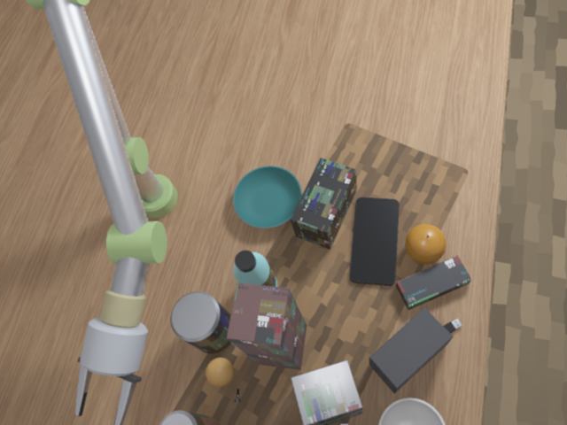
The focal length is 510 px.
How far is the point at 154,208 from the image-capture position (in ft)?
3.012

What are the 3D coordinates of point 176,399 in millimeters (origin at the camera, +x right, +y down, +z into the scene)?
(-167, 293, 808)

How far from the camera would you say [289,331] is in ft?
2.166

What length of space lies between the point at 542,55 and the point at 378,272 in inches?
52.57

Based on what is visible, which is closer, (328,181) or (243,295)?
(243,295)

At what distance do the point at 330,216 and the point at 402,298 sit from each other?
0.176 metres

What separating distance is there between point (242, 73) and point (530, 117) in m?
1.070

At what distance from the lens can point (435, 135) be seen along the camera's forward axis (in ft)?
3.071

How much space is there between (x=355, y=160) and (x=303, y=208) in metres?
0.173

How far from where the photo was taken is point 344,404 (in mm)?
647

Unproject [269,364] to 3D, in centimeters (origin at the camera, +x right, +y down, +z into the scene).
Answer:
(-2.1, 23.2, 78.7)

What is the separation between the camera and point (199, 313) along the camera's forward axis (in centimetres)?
74.5

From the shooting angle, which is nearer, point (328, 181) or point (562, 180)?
point (328, 181)

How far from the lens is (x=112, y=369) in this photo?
2.229 feet

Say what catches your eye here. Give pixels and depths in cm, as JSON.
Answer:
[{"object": "can", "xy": [201, 321], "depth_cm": 73.9}, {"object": "block", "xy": [409, 350], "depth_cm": 71.5}, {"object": "bottle", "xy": [252, 269], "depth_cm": 74.9}, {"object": "box", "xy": [324, 203], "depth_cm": 82.7}]

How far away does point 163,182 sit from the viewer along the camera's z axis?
0.937 metres

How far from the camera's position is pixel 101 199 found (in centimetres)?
98.3
